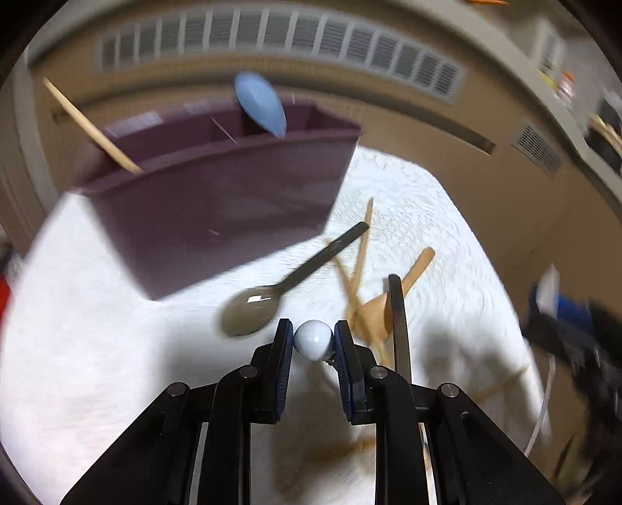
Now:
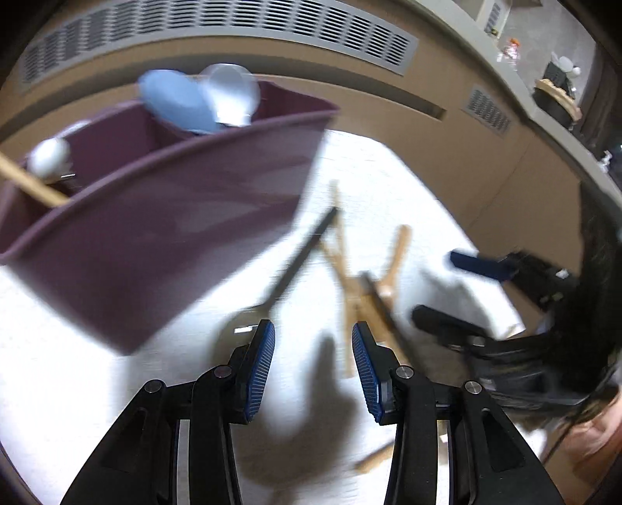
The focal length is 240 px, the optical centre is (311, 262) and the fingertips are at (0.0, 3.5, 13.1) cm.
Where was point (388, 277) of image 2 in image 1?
[403, 293]
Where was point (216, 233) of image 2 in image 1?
[250, 220]
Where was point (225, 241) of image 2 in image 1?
[257, 230]
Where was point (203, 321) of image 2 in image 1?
[223, 289]
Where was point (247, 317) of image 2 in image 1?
[261, 292]
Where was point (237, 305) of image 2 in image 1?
[255, 283]
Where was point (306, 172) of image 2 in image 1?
[339, 185]
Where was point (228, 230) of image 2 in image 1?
[259, 220]
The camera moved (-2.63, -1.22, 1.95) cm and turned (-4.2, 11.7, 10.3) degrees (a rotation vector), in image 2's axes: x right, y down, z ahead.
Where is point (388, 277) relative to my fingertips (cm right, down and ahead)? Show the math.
Match in image 1: (403, 293)
Lens distortion: small
Corrected for the turn = (403, 293) rotated by (4.2, -11.7, -10.3) degrees = (352, 262)
Shift in x = 352 − 388 = -36 px
Pixels from centre = 352 − 311 = 41 px
Depth = (focal length × move right − pixels from centre × move ahead) / shift = (240 × (-2.63) − 41 × 1.95) / (-36) = (-631.2 − 79.95) / (-36) = -711.15 / (-36) = 19.8 cm
Right of the camera ≈ 6.6 cm
Down from the camera ≈ 1.3 cm
From the fingertips = (right, down, depth) − fingertips = (6.6, 1.3, 19.8) − (0.0, 3.5, 13.1) = (6.6, -2.2, 6.7) cm
Would the fingertips close on that exact spot? no
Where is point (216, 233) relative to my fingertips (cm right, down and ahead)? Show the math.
Match in image 1: (250, 220)
Lens distortion: small
Corrected for the turn = (250, 220) rotated by (4.2, -11.7, -10.3) degrees = (184, 215)
Shift in x = 184 − 216 = -32 px
Pixels from centre = 184 − 311 = -127 px
Depth = (focal length × move right − pixels from centre × move ahead) / shift = (240 × (-2.63) − (-127) × 1.95) / (-32) = (-631.2 − (-247.65)) / (-32) = -383.55 / (-32) = 12.0 cm
Right of the camera ≈ -5.1 cm
Down from the camera ≈ -1.6 cm
From the fingertips = (right, down, depth) − fingertips = (-5.1, -1.6, 12.0) − (0.0, 3.5, 13.1) = (-5.1, -5.1, -1.1) cm
Would the fingertips close on that exact spot? no
